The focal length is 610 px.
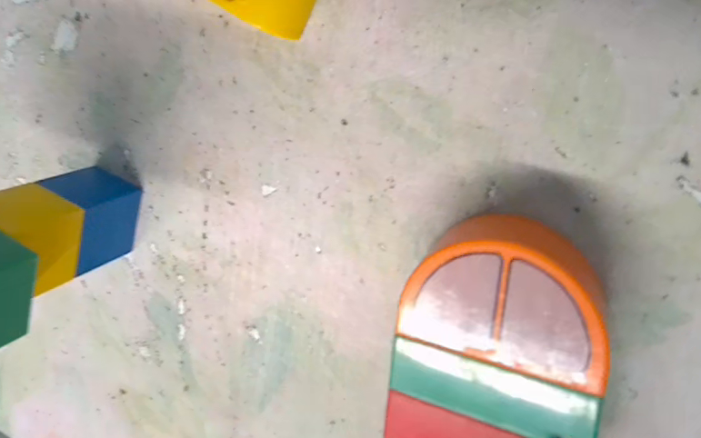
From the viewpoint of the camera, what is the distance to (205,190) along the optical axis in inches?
10.60

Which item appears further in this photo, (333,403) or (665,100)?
(333,403)

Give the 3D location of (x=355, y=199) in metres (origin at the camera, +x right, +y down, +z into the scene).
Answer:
(0.000, -0.008, 0.246)

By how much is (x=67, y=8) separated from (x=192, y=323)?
0.154 m

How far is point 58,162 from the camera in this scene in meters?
0.297

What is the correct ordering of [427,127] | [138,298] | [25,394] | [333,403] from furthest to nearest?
1. [25,394]
2. [138,298]
3. [333,403]
4. [427,127]

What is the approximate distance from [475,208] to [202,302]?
0.130 metres

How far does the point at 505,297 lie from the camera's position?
0.201 metres

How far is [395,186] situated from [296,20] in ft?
0.229

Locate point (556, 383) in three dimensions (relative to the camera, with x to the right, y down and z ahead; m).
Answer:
(0.059, 0.043, 0.201)

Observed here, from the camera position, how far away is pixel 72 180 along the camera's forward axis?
265mm

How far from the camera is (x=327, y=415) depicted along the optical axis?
0.273 metres

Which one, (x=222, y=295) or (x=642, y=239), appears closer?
(x=642, y=239)

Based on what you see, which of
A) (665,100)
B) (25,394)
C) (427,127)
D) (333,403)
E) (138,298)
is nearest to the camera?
(665,100)

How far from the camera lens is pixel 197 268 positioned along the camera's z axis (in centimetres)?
28.0

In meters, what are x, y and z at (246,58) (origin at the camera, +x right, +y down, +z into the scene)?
(-0.044, -0.063, 0.247)

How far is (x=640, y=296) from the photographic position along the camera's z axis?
219 millimetres

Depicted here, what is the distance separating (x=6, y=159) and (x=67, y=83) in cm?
6.3

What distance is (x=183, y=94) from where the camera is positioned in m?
0.262

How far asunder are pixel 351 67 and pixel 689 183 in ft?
0.372

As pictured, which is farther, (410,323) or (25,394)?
(25,394)

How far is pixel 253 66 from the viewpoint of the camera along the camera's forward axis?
247 mm

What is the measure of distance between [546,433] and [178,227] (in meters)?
0.164
